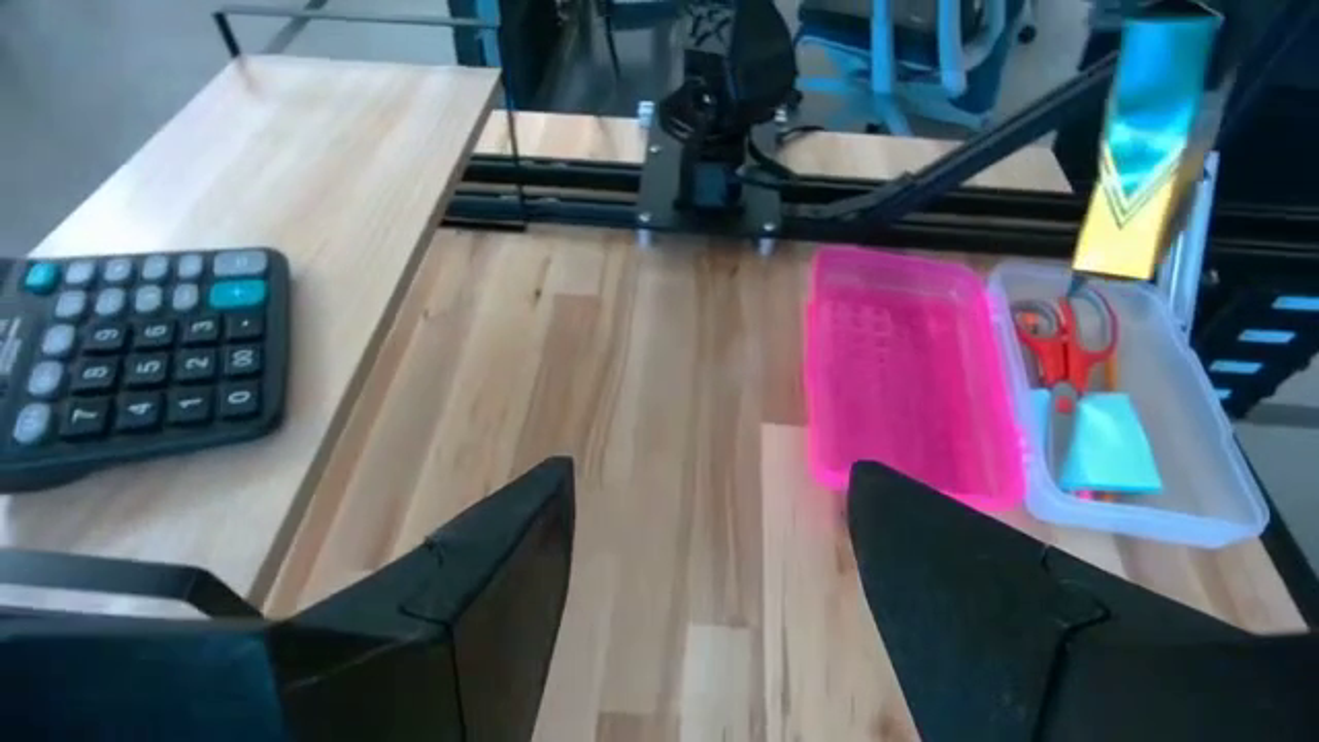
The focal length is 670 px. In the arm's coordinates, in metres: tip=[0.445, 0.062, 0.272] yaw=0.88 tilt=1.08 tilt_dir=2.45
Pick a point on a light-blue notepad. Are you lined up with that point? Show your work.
Light-blue notepad: at (1115, 446)
Where the gripper would land if it went straight down: below the picture
Error right in the picture ≈ 0.281 m
Error up in the picture ≈ 0.194 m
Picture right, in the arm's axes = (cos(yaw), sin(yaw)) = (cos(0.88), sin(0.88)) = (0.637, 0.771)
Picture up, in the arm's axes = (-sin(yaw), cos(yaw)) = (-0.771, 0.637)
Move = error right × picture right + error up × picture up = 0.281 × (0.637, 0.771) + 0.194 × (-0.771, 0.637) = (0.029, 0.340) m
Goal = tip + move = (0.445, 0.062) + (0.029, 0.340) = (0.474, 0.402) m
Distance to move = √(0.029² + 0.340²) = 0.341 m
Lined up (within 0.02 m)? 0.341 ≥ 0.02, so no
